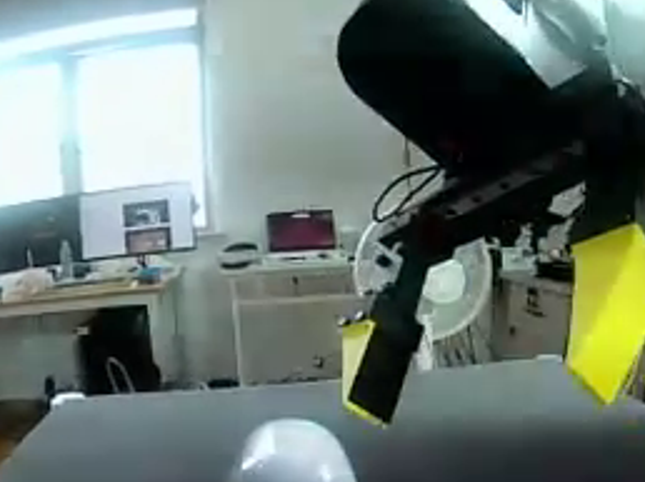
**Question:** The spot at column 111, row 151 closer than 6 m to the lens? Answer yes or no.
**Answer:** yes

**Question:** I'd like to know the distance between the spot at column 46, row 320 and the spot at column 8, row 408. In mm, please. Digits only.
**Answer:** 612

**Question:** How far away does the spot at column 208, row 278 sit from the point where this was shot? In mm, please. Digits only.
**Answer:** 2595

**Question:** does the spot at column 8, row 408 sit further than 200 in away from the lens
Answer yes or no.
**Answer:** no

